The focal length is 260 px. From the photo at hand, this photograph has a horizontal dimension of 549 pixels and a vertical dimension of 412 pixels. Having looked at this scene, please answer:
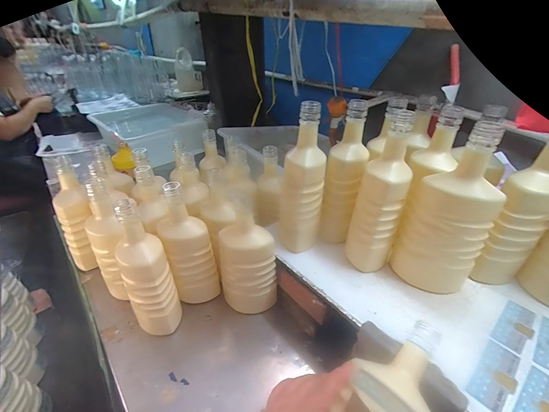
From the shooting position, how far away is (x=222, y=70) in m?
1.035

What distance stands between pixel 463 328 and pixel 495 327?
0.155 feet

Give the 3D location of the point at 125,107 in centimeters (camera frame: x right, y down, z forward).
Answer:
(-61.9, -40.8, 109.8)

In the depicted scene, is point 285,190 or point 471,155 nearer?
point 471,155

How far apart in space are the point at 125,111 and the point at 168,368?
984 mm

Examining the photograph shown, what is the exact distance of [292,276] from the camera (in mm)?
463

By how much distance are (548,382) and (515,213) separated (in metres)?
0.206

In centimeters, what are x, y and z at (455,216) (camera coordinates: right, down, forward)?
(24.3, 1.5, 35.6)

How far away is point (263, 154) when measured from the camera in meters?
0.587

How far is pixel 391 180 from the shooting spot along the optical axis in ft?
1.226

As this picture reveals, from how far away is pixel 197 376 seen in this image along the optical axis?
1.394 feet

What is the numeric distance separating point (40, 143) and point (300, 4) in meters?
1.172

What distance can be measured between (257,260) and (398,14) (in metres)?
0.474

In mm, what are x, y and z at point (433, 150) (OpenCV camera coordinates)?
(261, -92, 433)

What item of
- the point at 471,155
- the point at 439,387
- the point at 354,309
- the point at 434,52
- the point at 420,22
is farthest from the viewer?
the point at 434,52

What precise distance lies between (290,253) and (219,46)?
0.765 m

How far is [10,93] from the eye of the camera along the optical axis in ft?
3.410

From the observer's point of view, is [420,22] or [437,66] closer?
[420,22]

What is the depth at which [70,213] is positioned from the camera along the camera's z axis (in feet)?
1.738

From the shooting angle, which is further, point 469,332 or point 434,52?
point 434,52

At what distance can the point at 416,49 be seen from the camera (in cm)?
75.1

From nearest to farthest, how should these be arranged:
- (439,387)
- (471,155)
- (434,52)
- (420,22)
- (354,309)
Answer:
(439,387) → (471,155) → (354,309) → (420,22) → (434,52)

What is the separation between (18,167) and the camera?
1134mm
